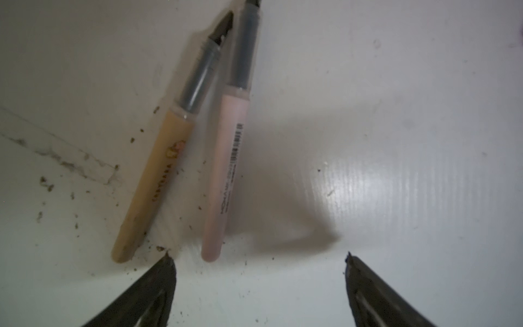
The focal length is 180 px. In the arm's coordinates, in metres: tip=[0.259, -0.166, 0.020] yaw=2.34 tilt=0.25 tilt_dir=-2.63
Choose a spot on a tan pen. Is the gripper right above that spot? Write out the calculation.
Tan pen: pixel (158, 175)
Going straight down, the gripper lands at: (258, 251)
Gap right in the picture ≈ -0.045 m
Gap up in the picture ≈ 0.047 m
Picture right, in the arm's axes = (cos(yaw), sin(yaw)) = (cos(2.34), sin(2.34)) = (-0.696, 0.718)
Picture up, in the arm's axes = (-sin(yaw), cos(yaw)) = (-0.718, -0.696)
Move = gap right * picture right + gap up * picture up = -0.045 * (-0.696, 0.718) + 0.047 * (-0.718, -0.696) = (-0.002, -0.065) m
Goal = tip + move = (0.259, -0.166) + (-0.002, -0.065) = (0.257, -0.231) m
Distance to move = sqrt((-0.002)^2 + (-0.065)^2) = 0.065 m
Lined up (within 0.02 m)? 0.065 >= 0.02, so no
